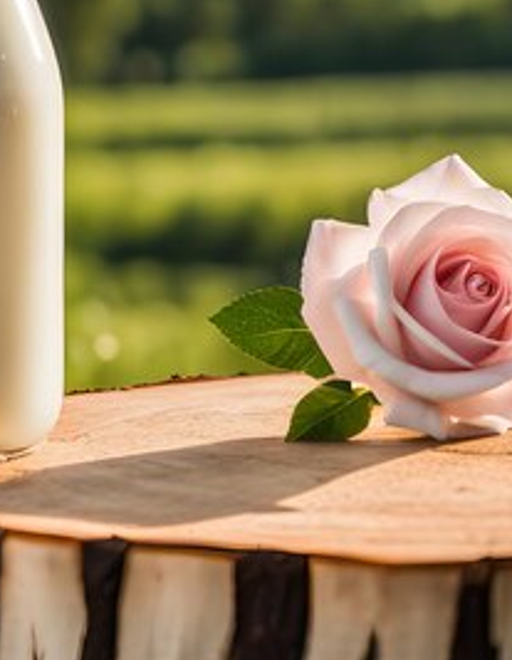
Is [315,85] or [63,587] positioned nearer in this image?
[63,587]

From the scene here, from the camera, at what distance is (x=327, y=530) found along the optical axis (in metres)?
1.71

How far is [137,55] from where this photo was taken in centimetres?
1725

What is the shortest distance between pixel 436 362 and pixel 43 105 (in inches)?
16.7

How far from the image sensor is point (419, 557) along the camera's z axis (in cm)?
164

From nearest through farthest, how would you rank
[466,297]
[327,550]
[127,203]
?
1. [327,550]
2. [466,297]
3. [127,203]

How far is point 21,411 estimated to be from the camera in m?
1.92

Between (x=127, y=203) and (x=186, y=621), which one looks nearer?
(x=186, y=621)

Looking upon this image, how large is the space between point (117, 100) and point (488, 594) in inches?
623

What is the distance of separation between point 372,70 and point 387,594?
55.3ft

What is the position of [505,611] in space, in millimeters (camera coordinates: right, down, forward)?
(189, 213, 1644)

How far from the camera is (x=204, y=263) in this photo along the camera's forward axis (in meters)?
16.6

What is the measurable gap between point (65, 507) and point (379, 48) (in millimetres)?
16700

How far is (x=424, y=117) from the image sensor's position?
724 inches

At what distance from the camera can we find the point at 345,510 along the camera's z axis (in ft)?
5.82

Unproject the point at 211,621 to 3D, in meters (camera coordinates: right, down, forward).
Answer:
(-0.04, 0.23, 1.68)

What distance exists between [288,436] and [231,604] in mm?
402

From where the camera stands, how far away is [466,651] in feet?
5.41

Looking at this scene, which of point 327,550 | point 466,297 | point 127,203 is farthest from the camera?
point 127,203

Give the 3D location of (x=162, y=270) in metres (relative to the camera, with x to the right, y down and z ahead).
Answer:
(-0.72, -0.46, 16.40)

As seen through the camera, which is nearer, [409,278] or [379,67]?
[409,278]

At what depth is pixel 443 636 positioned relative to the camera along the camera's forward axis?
1647 millimetres

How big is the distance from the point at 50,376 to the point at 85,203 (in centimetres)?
1479
